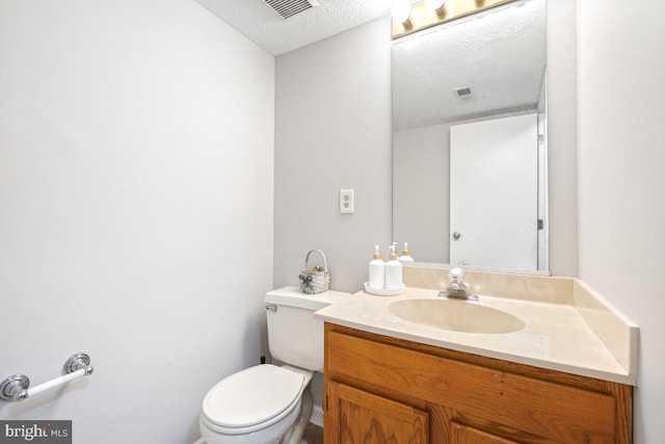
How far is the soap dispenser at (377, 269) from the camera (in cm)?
129.4
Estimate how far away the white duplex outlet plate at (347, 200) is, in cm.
154.6
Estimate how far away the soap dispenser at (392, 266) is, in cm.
127.1
